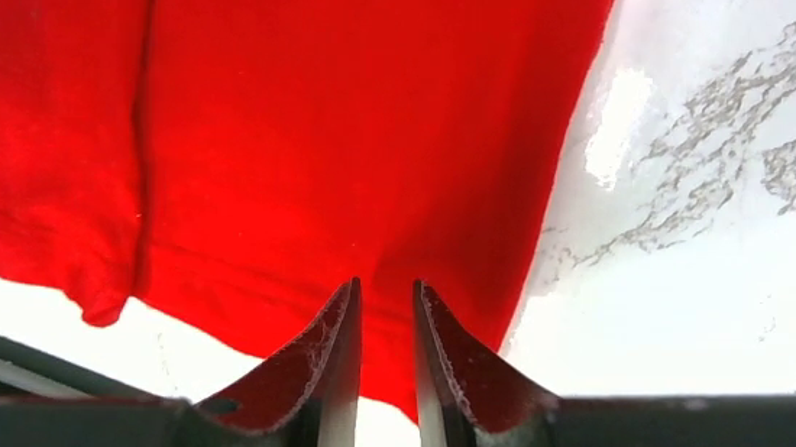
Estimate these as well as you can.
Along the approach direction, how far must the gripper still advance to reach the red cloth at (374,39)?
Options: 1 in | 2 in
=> 2 in
